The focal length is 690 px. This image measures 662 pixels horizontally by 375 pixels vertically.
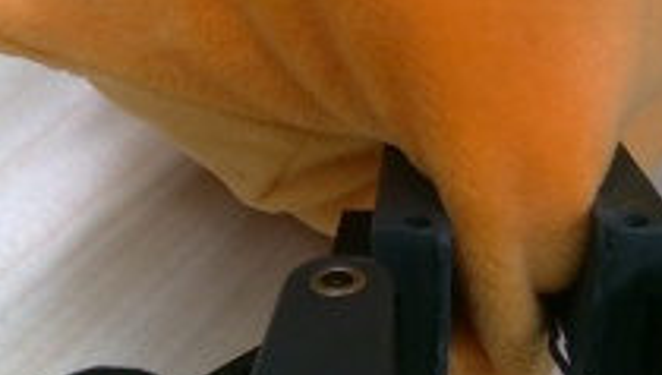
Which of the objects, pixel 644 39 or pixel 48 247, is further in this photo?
pixel 48 247

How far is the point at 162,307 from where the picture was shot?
146mm

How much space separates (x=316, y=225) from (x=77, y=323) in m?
0.052

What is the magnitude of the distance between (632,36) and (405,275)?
0.122 ft

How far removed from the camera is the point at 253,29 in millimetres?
93

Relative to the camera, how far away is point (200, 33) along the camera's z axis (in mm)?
88

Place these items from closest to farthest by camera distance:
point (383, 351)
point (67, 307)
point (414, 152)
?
point (383, 351), point (414, 152), point (67, 307)

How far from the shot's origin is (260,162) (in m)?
0.106

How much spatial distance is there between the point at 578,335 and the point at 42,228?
112 millimetres

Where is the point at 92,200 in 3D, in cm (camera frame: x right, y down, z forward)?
(-4.9, 0.2, 15.5)

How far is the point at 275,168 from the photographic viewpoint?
0.351 feet

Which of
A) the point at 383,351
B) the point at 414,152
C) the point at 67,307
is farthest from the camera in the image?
the point at 67,307

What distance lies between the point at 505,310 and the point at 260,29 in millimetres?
50

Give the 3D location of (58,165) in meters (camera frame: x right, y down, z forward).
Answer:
(-0.057, -0.005, 0.157)

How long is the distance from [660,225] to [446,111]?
0.027 metres

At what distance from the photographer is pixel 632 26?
0.248 feet

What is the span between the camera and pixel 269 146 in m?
0.102

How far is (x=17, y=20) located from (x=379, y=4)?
0.154 feet

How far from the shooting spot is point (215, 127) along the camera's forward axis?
0.333ft

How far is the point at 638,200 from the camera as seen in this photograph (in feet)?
0.253

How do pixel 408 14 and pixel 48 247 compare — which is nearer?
pixel 408 14

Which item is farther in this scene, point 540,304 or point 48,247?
point 48,247

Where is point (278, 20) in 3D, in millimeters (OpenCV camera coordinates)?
(-7, -23, 96)
